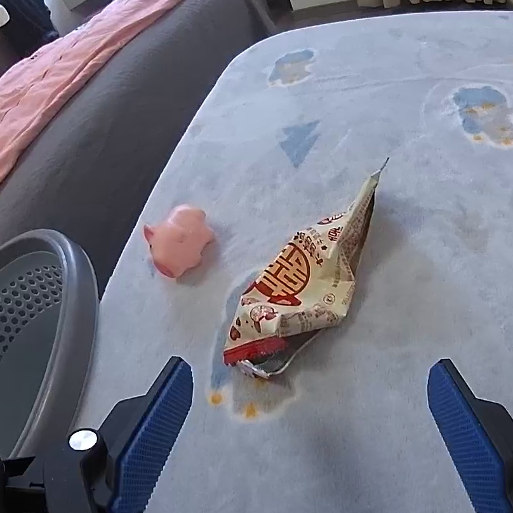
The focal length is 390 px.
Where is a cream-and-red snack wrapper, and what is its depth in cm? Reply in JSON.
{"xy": [305, 291], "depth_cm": 19.2}
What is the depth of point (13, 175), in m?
0.390
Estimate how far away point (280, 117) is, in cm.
31.3
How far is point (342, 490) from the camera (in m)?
0.140
